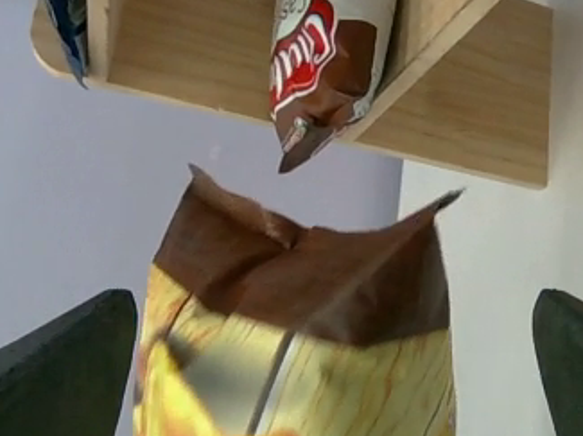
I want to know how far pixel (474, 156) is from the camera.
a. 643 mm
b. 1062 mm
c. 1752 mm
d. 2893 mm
a.
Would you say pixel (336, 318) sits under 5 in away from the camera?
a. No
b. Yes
a.
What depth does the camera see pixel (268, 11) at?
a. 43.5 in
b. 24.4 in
b.
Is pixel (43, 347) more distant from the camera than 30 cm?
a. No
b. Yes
a.
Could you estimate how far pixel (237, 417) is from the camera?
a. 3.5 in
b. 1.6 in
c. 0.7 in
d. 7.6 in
d.
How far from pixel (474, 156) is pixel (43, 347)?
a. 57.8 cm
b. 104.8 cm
a.
